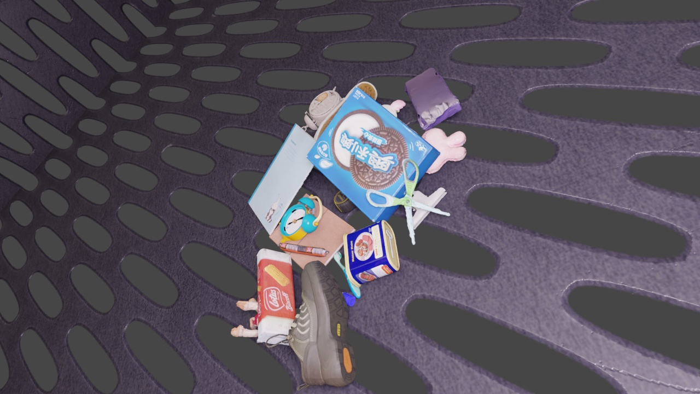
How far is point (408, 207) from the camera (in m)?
0.982
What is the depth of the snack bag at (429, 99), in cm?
113.9
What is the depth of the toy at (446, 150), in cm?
106.0
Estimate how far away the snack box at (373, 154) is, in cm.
107.3
